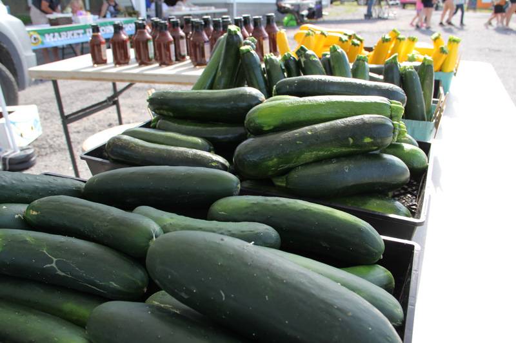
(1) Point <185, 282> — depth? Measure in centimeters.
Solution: The depth is 93.6 cm.
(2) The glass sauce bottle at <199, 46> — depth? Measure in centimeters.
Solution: The depth is 239.3 cm.
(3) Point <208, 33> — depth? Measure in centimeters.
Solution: The depth is 249.5 cm.
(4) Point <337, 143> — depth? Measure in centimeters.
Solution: The depth is 123.2 cm.
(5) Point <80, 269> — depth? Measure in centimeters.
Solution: The depth is 100.1 cm.
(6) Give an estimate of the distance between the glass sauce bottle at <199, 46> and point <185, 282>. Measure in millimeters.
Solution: My estimate is 1645 mm.
